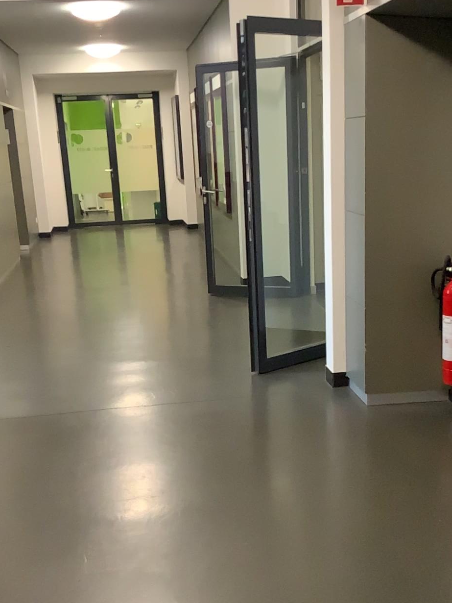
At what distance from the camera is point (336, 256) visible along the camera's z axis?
14.8ft

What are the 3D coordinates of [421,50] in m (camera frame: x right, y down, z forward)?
(1.00, -1.28, 4.05)

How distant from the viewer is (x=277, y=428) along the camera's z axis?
4.16 meters

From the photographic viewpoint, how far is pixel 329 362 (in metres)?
4.89

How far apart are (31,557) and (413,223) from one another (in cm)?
259

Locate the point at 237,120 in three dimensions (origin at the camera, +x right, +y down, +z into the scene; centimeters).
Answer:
(7, -112, 490)

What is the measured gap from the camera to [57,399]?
188 inches

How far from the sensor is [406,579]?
8.74 feet

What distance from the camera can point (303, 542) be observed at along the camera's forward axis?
2.95 metres

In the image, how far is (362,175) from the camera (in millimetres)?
4184

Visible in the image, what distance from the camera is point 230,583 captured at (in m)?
2.70

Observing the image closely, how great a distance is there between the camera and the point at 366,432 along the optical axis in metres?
4.07

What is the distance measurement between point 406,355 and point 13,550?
2.40m

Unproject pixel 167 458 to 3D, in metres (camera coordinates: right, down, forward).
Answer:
(-0.29, 0.77, 3.81)
